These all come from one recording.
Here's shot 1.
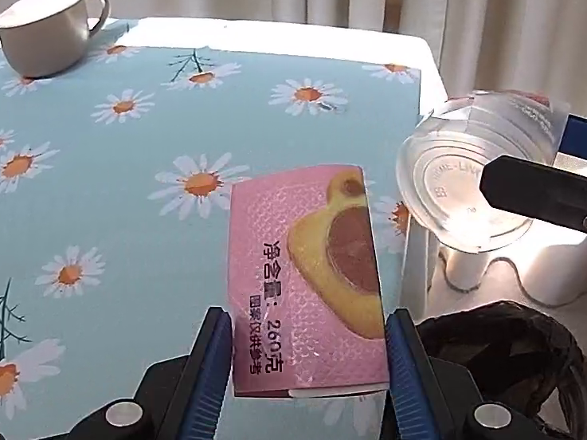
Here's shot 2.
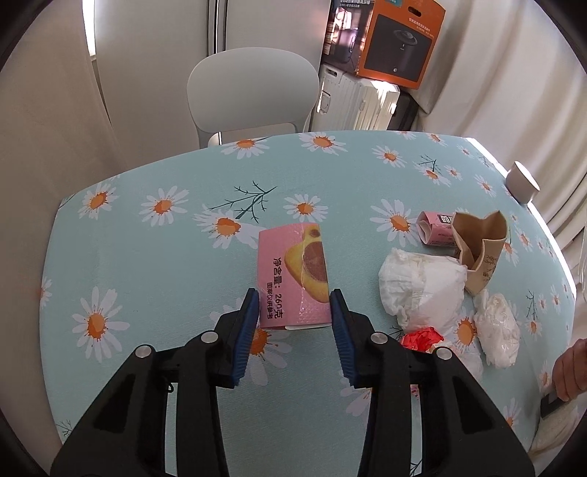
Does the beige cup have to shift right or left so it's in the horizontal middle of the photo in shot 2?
left
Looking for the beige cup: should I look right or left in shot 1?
left
